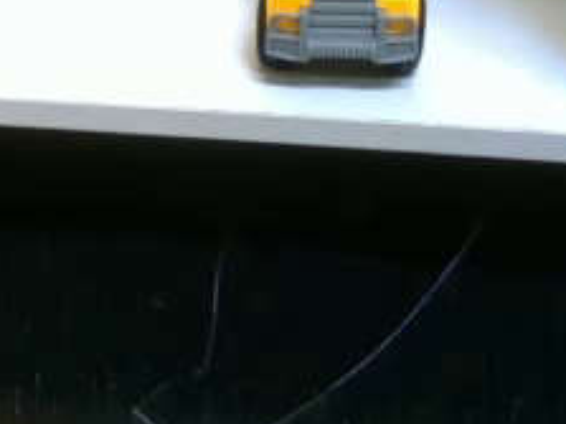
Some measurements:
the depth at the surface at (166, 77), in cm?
Approx. 31.9 cm.

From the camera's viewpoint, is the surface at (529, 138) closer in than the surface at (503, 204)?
Yes.

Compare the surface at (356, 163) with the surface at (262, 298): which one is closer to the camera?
The surface at (262, 298).

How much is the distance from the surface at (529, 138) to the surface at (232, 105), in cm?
Approx. 10.7 cm.

